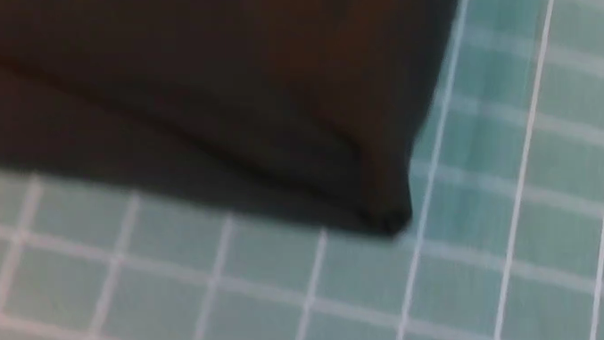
- Any idea how far pixel column 285, row 317 is from pixel column 355, row 314? [mm] Format: JSON
- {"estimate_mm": 34}
- Pixel column 121, row 234 and pixel column 567, row 115: distance? [mm] Format: JSON
- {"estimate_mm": 236}
- How far is pixel column 567, row 238 from where the picture was taken? [mm] Format: JSON
- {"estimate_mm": 394}
- What is the Euclidean distance between pixel column 40, row 70 and pixel column 567, row 238? [mm] Format: JSON
- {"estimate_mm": 272}
- If I'm looking through this camera, how far away is pixel column 355, row 314? [mm] Format: JSON
- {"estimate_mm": 396}
- Determine whether pixel column 40, row 70 is positioned at a distance of less than 200mm from the camera. Format: JSON
- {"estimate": false}
- How far does the camera sit from pixel column 285, row 317? [mm] Format: JSON
- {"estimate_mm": 399}
